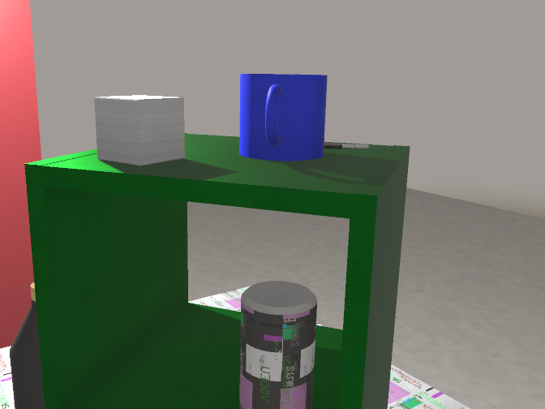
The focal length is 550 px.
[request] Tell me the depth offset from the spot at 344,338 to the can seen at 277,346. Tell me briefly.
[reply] The can seen at 277,346 sits 5.9 cm further back.
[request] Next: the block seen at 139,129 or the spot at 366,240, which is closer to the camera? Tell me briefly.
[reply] The spot at 366,240 is in front.
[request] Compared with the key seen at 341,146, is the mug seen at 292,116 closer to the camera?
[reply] yes
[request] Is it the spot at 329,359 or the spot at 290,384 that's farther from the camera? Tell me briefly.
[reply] The spot at 329,359 lies farther out.
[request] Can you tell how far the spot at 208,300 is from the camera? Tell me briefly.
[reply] The camera is 135.5 cm from the spot at 208,300.
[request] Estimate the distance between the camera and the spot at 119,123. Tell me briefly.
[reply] The camera is 45.6 cm from the spot at 119,123.
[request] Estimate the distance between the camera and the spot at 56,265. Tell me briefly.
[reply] It's roughly 47.4 cm from the lens.
